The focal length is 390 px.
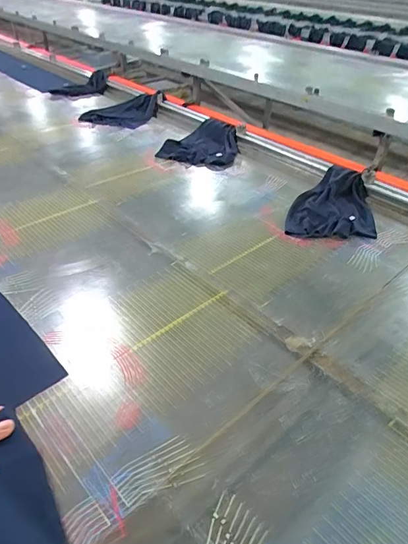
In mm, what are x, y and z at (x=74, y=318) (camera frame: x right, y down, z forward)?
(-238, 85, 716)

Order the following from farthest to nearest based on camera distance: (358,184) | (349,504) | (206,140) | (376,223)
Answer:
(206,140) > (358,184) > (376,223) > (349,504)

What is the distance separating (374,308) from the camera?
0.772m

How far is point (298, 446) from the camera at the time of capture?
1.791ft

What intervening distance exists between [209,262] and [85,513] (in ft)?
1.754

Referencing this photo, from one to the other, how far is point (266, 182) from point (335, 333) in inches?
24.87

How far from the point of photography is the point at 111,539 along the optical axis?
1.466 ft

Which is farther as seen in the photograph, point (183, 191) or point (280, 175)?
point (280, 175)

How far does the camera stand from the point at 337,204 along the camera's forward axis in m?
1.089

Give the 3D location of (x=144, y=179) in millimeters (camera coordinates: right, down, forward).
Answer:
(-185, -285, 1204)

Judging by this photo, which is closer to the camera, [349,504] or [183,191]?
[349,504]

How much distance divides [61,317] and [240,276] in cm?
36.7

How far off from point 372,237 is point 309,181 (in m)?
0.310

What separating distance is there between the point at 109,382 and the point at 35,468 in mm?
225

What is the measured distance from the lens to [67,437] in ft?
1.786

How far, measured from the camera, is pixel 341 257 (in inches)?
35.64

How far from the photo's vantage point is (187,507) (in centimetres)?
47.9

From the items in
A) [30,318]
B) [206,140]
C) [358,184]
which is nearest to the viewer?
[30,318]

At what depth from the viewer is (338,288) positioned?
2.670 feet

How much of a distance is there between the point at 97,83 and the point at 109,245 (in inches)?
57.14

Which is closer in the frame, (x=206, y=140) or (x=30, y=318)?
(x=30, y=318)

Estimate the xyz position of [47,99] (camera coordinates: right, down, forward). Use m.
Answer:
(-0.833, -0.914, 2.079)

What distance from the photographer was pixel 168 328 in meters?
0.707
